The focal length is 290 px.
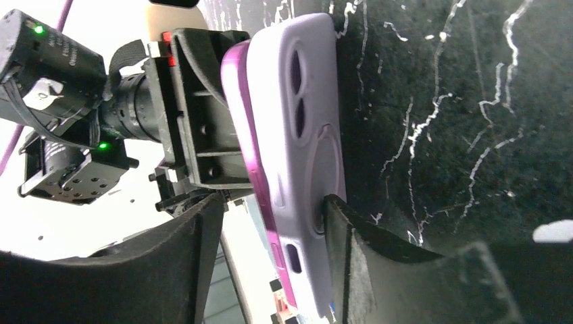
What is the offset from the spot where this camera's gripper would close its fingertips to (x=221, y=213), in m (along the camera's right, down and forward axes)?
(-0.025, 0.007, 0.000)

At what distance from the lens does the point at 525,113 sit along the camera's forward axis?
0.248 ft

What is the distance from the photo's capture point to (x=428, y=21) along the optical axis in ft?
0.308

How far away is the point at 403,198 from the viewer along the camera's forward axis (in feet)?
0.451

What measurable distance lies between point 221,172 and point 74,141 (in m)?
0.130

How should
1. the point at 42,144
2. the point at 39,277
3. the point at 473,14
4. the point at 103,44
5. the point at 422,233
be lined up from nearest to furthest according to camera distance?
the point at 39,277, the point at 473,14, the point at 422,233, the point at 42,144, the point at 103,44

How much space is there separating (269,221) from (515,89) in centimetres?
10.0

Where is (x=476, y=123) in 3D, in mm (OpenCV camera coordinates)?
(59, -13, 90)

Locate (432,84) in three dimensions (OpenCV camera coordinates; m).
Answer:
(0.050, -0.028, 0.101)

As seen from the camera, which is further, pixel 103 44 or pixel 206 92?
pixel 103 44

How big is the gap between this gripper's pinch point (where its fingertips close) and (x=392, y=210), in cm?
6.2

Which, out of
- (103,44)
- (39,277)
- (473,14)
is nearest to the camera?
(39,277)

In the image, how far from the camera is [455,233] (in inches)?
4.47

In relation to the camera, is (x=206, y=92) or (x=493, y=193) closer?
(x=493, y=193)

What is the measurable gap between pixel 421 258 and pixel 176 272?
0.067 m

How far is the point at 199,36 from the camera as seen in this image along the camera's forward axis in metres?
0.175

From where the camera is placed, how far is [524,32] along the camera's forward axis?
0.070 meters

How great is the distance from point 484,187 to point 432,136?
25 mm

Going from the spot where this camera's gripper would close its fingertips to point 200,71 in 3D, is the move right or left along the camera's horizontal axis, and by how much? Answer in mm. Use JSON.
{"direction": "left", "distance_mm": 42}

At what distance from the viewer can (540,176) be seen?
0.077 metres

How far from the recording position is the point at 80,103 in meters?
0.203

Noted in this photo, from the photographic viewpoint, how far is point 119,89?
224 millimetres

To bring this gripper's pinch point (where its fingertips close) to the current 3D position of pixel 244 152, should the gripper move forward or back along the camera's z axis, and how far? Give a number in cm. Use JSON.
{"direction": "back", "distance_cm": 2.2}

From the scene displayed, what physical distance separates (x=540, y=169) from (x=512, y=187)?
0.41 inches

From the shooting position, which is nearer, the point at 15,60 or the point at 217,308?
the point at 15,60

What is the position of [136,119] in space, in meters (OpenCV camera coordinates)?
(-0.113, -0.034, 0.218)
